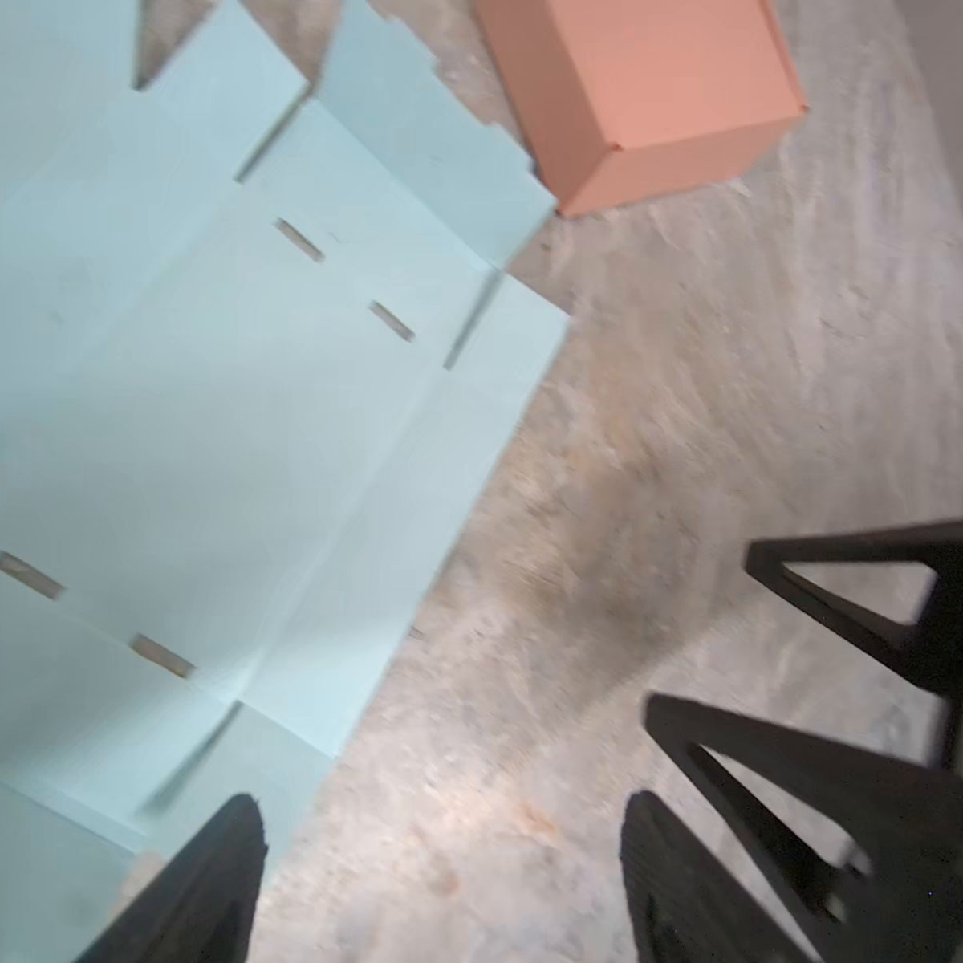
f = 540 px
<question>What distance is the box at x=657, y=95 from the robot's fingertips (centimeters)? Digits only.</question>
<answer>28.8</answer>
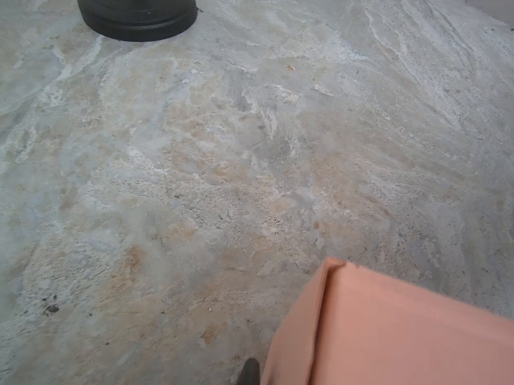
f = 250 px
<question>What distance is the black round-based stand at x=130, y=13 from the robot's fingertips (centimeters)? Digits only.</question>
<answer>31.4</answer>
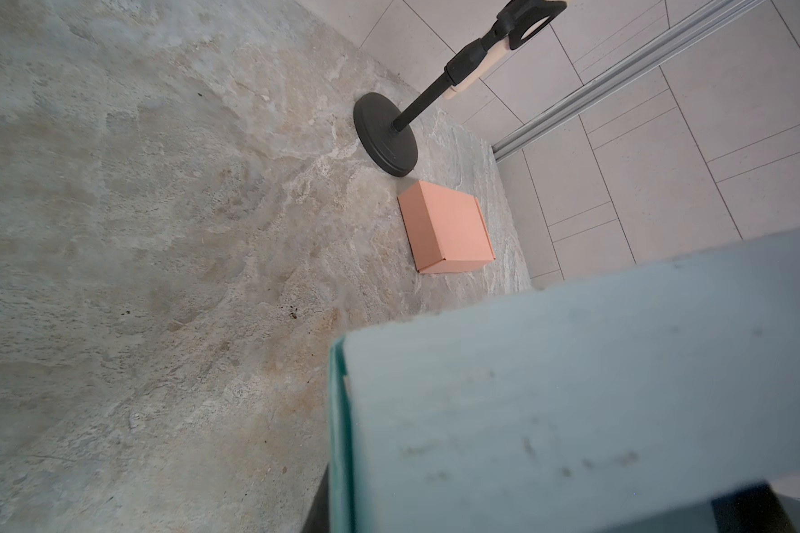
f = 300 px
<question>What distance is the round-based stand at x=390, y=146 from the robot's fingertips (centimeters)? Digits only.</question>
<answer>38.6</answer>
